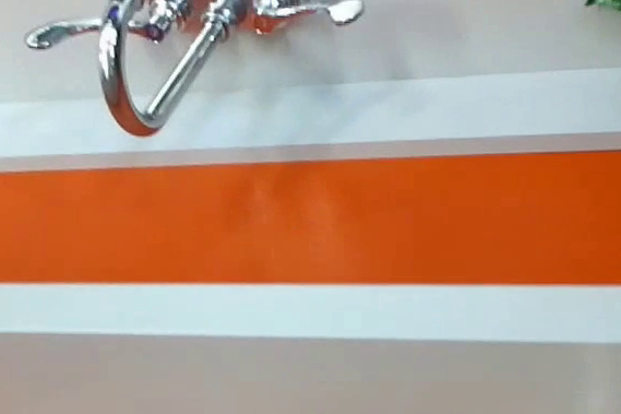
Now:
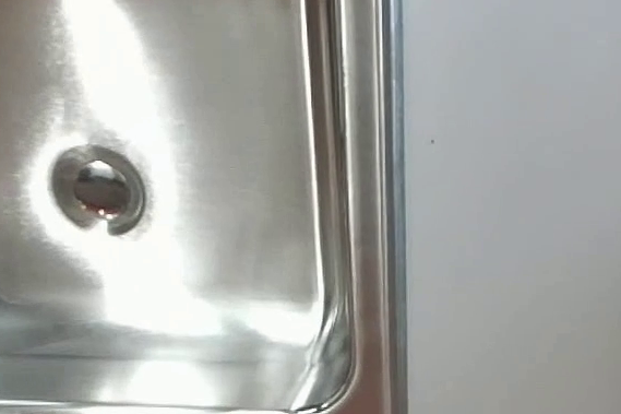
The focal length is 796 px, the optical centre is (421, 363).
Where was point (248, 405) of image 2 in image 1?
out of view
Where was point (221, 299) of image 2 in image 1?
out of view
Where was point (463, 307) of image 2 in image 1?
out of view
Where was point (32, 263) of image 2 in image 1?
out of view
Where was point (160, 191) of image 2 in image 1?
out of view
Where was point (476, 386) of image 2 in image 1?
out of view
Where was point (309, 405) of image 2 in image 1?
out of view
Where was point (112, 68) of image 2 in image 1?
out of view
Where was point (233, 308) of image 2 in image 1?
out of view
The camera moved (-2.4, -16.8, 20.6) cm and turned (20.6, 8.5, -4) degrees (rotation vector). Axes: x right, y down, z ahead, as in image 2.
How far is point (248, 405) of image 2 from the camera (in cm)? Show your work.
In image 1: out of view, so can't triangulate
Depth ≈ 54.2 cm
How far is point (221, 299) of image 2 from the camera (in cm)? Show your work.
In image 1: out of view, so can't triangulate
Depth ≈ 59.5 cm
